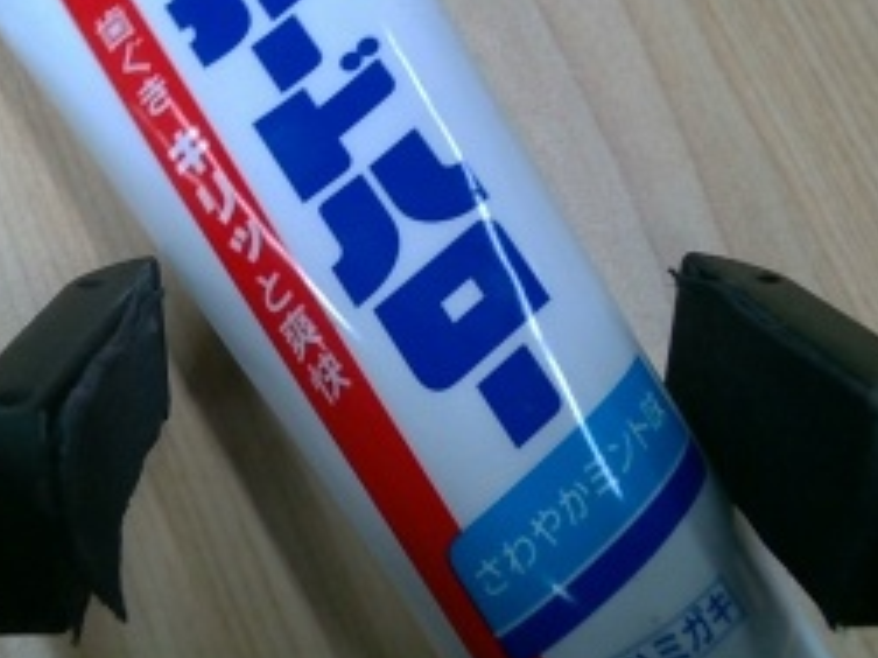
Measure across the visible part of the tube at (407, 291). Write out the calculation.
Physical size ≈ 4.0 cm
Endpoints: (256, 382), (550, 206)
Apparent size = √((550 - 256)² + (382 - 206)²) = 343 px
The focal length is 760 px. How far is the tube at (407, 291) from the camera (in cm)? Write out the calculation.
Distance from the camera = focal length × physical size / apparent size = 760 × 4.0 / 343 = 8.9 cm
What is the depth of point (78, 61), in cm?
9.4
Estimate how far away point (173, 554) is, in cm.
10.6
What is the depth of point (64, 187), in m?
0.110
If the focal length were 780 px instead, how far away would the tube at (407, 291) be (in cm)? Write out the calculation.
Distance from the camera = focal length × physical size / apparent size = 780 × 4.0 / 343 = 9.1 cm
